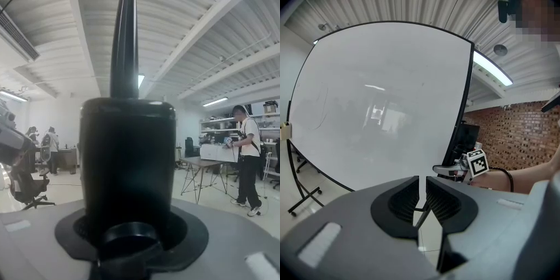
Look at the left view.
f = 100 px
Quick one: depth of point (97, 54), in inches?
The depth is 66.1 inches.
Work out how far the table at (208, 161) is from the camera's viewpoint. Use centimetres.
154.7 centimetres or so.
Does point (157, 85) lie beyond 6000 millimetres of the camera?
no
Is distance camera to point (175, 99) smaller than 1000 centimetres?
yes
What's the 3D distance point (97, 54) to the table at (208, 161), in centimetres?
Looks like 294.8 centimetres.
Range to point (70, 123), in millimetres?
It's 3314 millimetres away.
